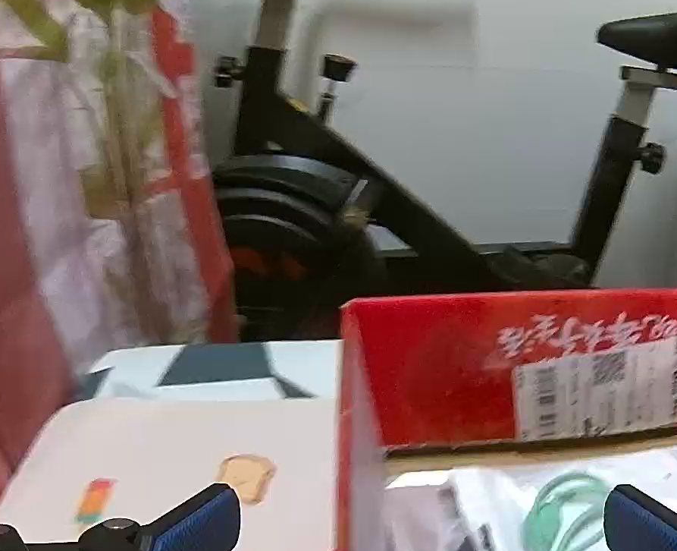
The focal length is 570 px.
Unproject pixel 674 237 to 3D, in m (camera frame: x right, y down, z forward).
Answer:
(0.751, -0.108, 1.121)

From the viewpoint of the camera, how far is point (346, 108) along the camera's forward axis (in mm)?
1131

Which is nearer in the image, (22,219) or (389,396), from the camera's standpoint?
(389,396)

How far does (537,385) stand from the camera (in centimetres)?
34.6

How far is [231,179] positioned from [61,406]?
0.52 meters

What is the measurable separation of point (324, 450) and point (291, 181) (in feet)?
1.89

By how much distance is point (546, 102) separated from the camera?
3.503 feet

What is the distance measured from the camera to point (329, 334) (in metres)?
1.00

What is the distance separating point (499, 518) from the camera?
0.27 meters

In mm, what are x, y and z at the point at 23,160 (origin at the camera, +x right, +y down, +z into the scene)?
(-268, -104, 420)

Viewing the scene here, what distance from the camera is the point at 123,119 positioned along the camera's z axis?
58.1 cm

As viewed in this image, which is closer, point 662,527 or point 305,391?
point 662,527

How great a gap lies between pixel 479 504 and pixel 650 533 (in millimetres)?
197

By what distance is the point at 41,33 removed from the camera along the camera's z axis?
421 millimetres

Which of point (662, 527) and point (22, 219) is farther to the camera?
point (22, 219)

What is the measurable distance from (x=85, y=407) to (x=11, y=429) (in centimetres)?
8.2

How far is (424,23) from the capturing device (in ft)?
3.42

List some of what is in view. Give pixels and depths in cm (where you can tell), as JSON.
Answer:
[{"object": "bagged green cable", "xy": [572, 546]}, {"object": "red box", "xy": [553, 368], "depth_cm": 34.1}]
